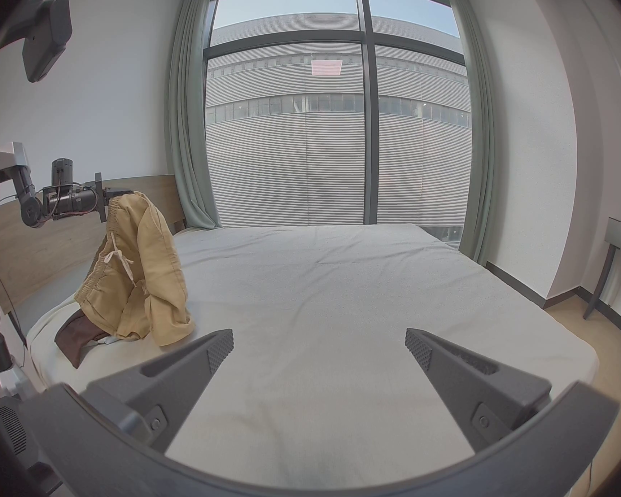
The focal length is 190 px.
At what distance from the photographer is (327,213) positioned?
156.1 cm

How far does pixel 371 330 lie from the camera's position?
0.440m

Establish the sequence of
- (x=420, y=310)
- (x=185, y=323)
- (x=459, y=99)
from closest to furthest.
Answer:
(x=185, y=323) < (x=420, y=310) < (x=459, y=99)

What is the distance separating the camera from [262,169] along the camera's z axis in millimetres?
1426

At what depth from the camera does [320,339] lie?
427 mm

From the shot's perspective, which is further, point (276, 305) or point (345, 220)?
point (345, 220)

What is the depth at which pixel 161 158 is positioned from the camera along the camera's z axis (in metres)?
1.185

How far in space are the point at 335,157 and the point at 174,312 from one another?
145.1 cm

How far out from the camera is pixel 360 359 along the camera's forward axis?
0.365 metres

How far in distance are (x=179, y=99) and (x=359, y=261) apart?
69.90 inches

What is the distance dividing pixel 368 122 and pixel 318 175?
580mm

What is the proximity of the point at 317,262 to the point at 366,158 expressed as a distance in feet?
3.366

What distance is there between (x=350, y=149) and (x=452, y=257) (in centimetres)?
110.2

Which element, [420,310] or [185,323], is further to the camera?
[420,310]

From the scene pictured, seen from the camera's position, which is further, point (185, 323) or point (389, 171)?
point (389, 171)

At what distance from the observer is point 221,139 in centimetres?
132.1

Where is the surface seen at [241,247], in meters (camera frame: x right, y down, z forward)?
(-0.398, -0.006, 1.050)

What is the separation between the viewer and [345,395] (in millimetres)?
292

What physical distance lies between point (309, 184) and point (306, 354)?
132.8cm

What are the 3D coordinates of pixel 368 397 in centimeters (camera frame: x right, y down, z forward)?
(10.3, 27.4, 28.0)

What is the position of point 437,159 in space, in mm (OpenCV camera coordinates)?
(1057, -730, 1261)

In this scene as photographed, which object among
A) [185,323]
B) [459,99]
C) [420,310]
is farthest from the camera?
[459,99]

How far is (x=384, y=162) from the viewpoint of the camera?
131.1cm
